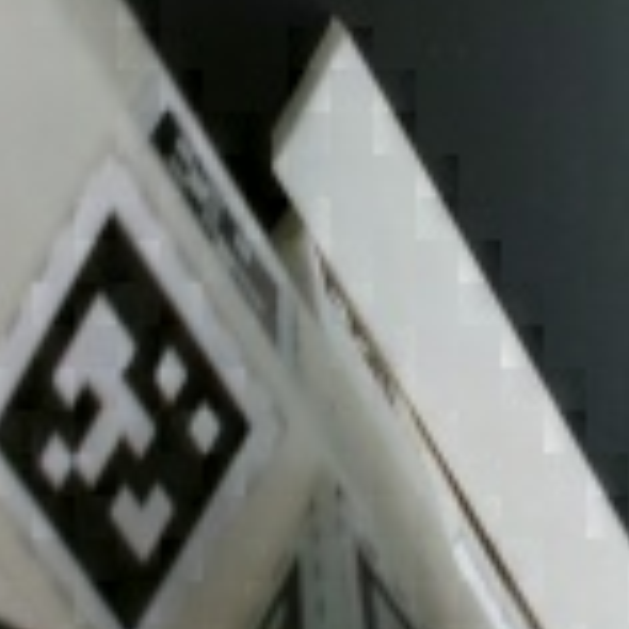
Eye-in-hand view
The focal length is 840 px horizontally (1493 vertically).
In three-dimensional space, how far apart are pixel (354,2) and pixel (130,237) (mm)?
About 110 mm
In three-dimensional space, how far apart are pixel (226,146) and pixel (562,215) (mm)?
About 77 mm
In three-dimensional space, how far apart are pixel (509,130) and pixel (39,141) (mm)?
About 130 mm
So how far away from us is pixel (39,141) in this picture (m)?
About 0.079 m
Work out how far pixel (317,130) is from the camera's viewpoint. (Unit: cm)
About 15.7 cm
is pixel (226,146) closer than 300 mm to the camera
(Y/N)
Y
